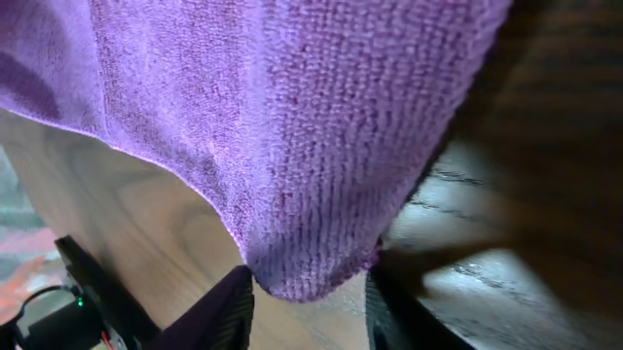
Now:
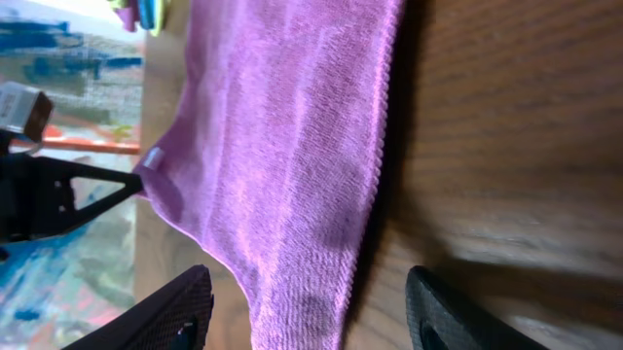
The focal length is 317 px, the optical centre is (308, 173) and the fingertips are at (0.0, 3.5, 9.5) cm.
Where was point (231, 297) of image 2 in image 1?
[173, 201]
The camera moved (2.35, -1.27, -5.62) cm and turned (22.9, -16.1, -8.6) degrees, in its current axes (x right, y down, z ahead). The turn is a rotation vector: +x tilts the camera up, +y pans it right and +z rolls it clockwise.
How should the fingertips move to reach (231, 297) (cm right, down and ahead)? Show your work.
In image 1: (173, 201)
Lens distortion: small, but the shift is too small to rely on once the turn is undone
Depth by eye ~ 22.2 cm
Right of the camera ~ -5.5 cm
Down from the camera ~ 8.8 cm
From the fingertips = (right, down, depth) - fingertips = (-5.5, 8.8, 22.2) - (0.0, 3.5, 9.5) = (-5.5, 5.3, 12.7) cm
Between the fingers? no
